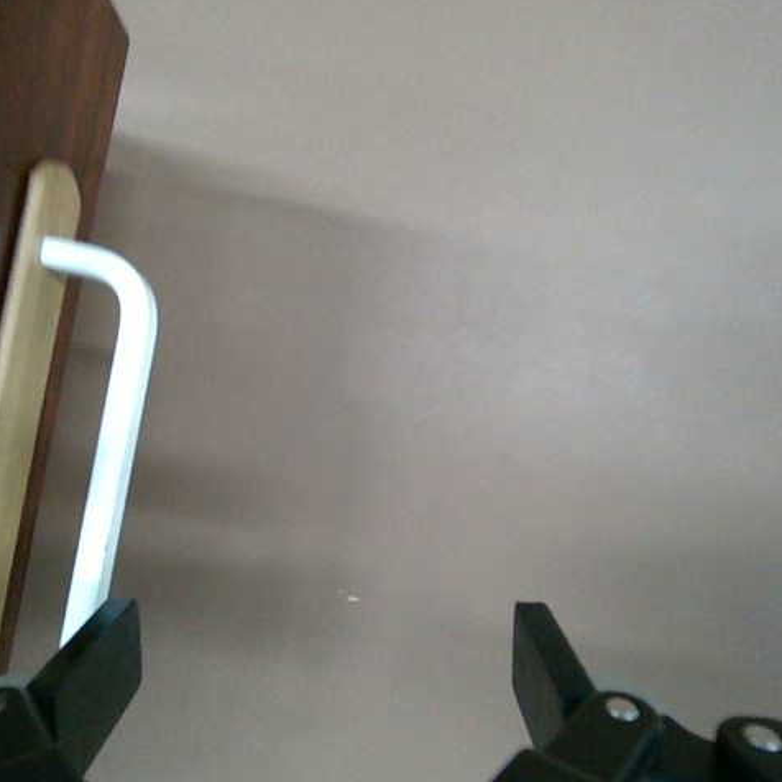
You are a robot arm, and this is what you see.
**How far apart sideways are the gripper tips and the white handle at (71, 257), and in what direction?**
My estimate is 64 mm left.

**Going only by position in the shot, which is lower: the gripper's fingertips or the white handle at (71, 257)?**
The gripper's fingertips are lower in the shot.

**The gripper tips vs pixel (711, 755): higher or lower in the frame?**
The gripper tips are higher in the frame.

